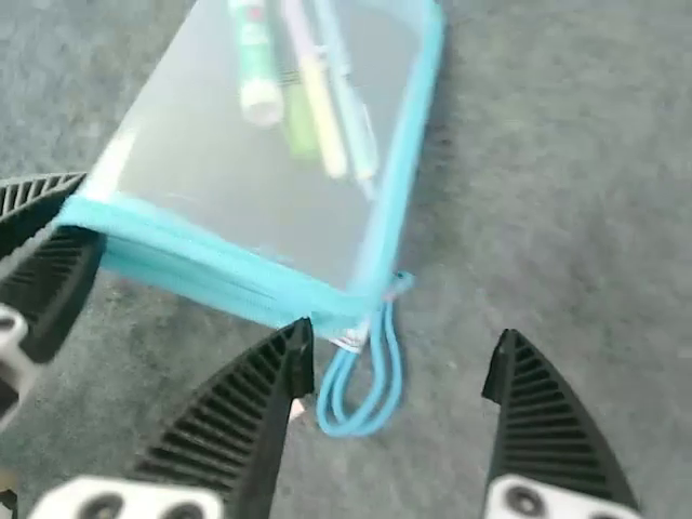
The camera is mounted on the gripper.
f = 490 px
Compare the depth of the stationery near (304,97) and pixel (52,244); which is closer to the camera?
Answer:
In the depth comparison of the stationery near (304,97) and pixel (52,244), the closer one is pixel (52,244).
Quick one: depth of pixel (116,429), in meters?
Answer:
In this image, the depth of pixel (116,429) is roughly 0.276 m.
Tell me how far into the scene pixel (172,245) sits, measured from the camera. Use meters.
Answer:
The camera sees pixel (172,245) at a depth of 0.178 m.
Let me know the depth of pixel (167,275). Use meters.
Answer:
Relative to the camera, pixel (167,275) sits at a depth of 0.195 m.
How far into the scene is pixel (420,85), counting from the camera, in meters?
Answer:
In this image, the depth of pixel (420,85) is roughly 0.261 m.
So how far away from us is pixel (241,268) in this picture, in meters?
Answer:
In camera coordinates, pixel (241,268) has a depth of 0.183 m.
